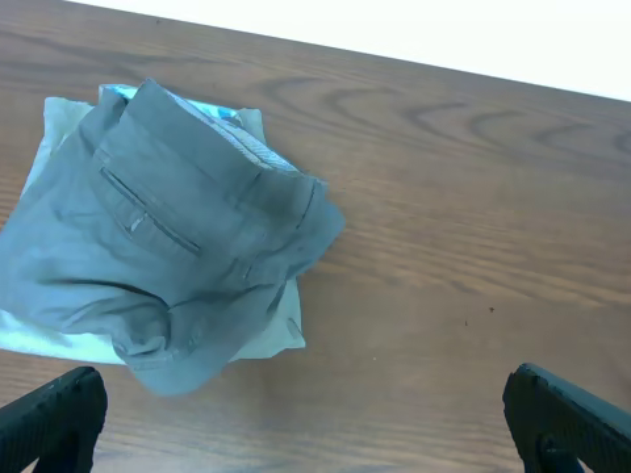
1. Depth-wise, which is further back, the point at <592, 79> or the welt pocket at <153, 217>?
the point at <592, 79>
2. Compute the norm of the vector from the welt pocket at <153, 217> to the pale garment at <8, 330>. A rough figure will do.
about 16 cm
3. nearer the camera? the point at <180, 281> or the point at <368, 237>
the point at <180, 281>
4. the camera and the pale garment at <8, 330> less than 20 cm apart? True or false?
false
